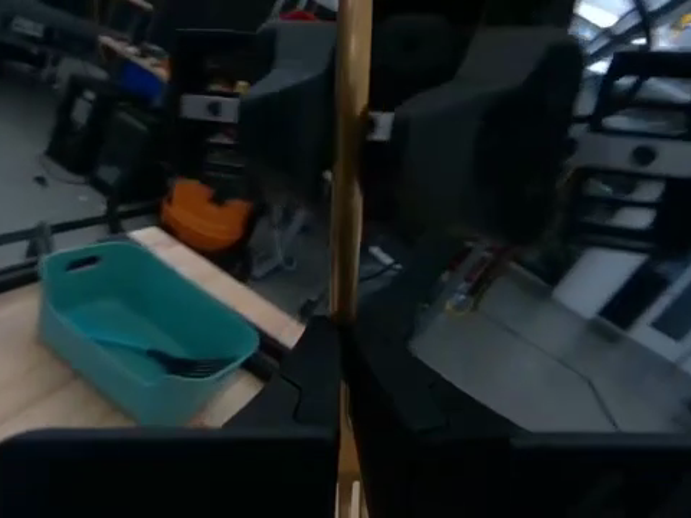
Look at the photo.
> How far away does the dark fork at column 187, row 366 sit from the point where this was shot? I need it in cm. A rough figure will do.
49
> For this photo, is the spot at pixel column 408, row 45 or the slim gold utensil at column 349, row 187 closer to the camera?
slim gold utensil at column 349, row 187
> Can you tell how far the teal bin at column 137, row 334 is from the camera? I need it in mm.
507
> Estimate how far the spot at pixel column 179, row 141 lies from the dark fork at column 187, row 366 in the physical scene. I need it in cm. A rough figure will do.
36
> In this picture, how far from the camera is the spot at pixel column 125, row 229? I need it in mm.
2349
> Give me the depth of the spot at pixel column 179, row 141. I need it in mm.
182
